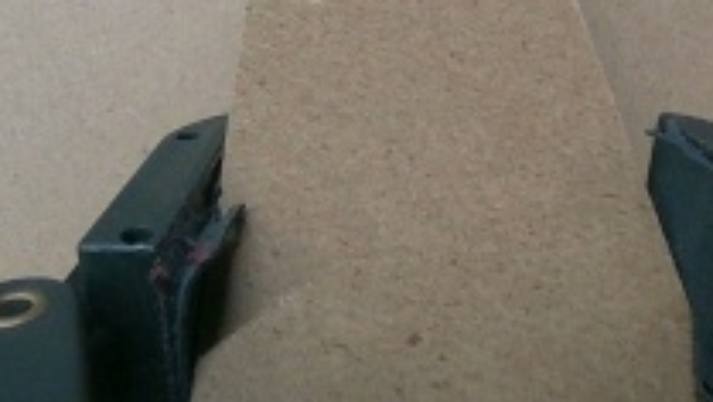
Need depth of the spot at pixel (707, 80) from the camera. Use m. Its depth is about 0.170 meters.
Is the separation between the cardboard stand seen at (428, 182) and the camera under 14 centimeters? yes
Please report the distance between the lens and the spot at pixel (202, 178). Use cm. Roughly 8.4 centimeters.
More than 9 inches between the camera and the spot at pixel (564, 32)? no
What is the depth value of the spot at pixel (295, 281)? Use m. Looks like 0.081 meters.
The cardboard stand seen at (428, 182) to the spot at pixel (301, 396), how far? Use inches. It's about 1.2 inches.
